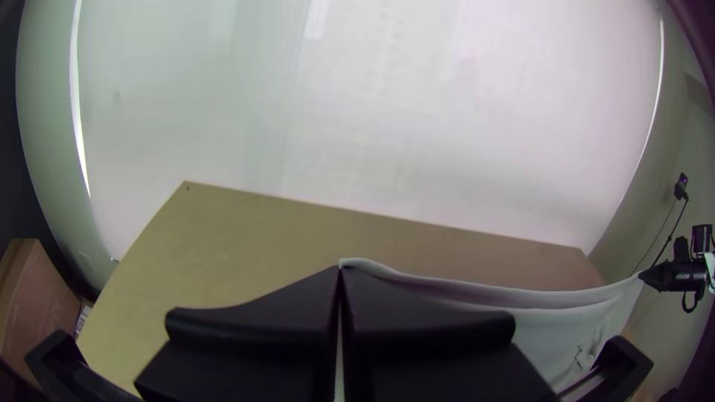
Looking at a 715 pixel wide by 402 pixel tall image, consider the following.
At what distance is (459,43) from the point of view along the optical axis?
0.36 metres

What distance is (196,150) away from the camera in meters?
0.44

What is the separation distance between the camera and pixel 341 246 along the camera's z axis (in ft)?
1.37

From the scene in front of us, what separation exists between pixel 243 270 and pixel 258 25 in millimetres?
384

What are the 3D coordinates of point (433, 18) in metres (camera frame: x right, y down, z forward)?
(0.156, -0.317, 0.332)

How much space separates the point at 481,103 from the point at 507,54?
4.87 inches

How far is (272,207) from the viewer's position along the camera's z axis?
466 millimetres

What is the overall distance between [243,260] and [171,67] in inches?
14.65

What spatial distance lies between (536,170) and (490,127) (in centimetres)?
20.3

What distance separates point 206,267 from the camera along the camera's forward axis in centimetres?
31.9

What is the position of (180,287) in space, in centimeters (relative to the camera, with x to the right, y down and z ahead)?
(-21.1, 11.0, 27.8)

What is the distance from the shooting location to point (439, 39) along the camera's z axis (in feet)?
1.16

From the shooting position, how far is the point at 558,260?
52.1 centimetres

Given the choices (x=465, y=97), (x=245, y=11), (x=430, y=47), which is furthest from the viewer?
(x=465, y=97)

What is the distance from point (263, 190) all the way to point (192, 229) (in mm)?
173

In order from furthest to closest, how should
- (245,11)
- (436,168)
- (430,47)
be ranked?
(436,168) > (430,47) > (245,11)

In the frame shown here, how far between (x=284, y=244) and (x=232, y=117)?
0.804ft

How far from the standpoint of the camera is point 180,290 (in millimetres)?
275

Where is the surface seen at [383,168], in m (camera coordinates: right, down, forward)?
(0.082, -0.069, 0.490)

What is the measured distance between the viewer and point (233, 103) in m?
0.40

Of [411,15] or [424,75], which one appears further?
[424,75]

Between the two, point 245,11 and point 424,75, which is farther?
point 424,75

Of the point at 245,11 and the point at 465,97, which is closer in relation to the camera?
the point at 245,11
